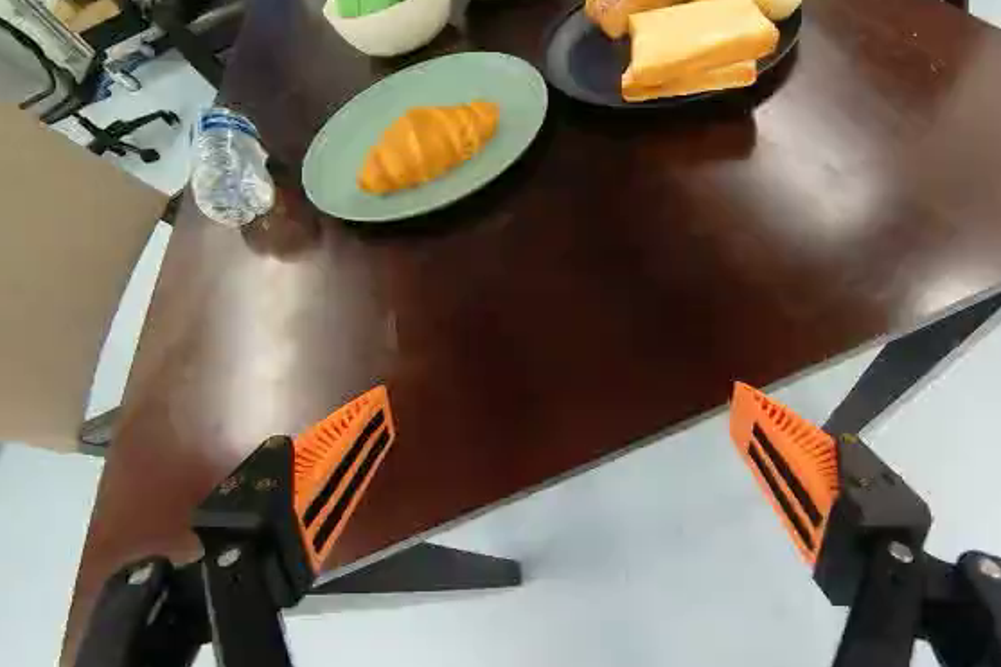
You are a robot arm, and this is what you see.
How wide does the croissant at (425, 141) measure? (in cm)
6.2
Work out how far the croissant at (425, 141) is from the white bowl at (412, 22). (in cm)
25.1
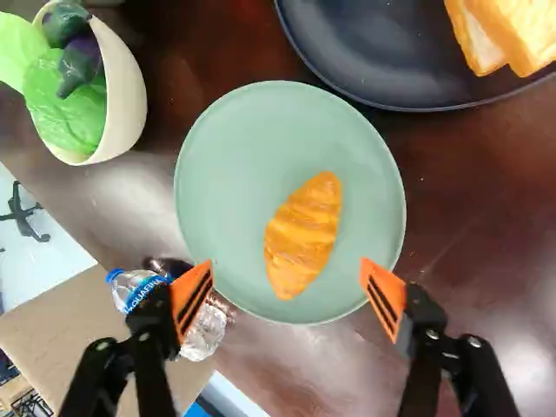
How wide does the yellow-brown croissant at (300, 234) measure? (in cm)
6.3
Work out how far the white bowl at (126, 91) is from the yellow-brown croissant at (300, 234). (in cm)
22.5
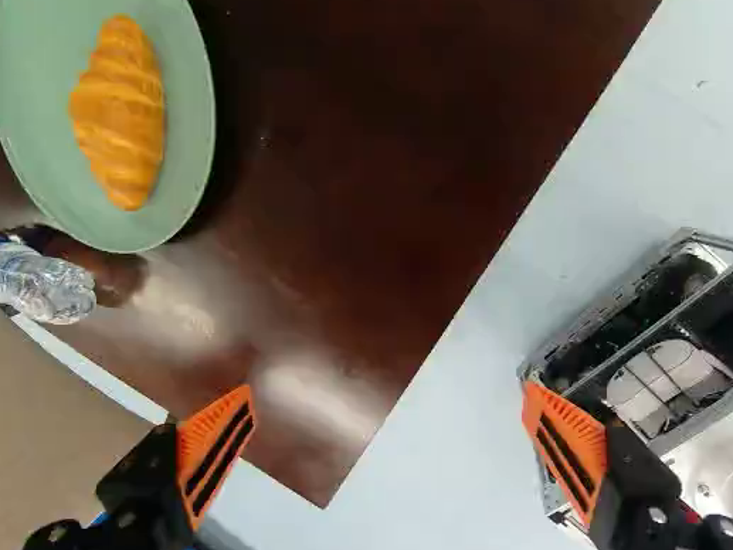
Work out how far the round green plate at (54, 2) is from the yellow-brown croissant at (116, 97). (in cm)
12.4
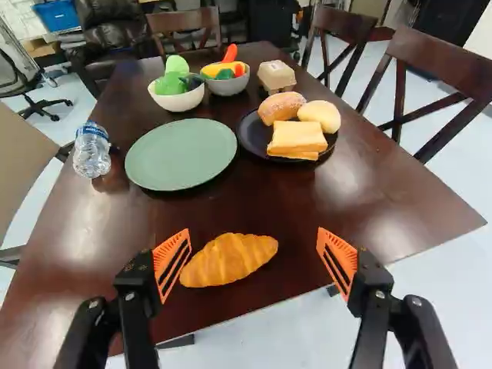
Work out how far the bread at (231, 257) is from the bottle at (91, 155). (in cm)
38.1
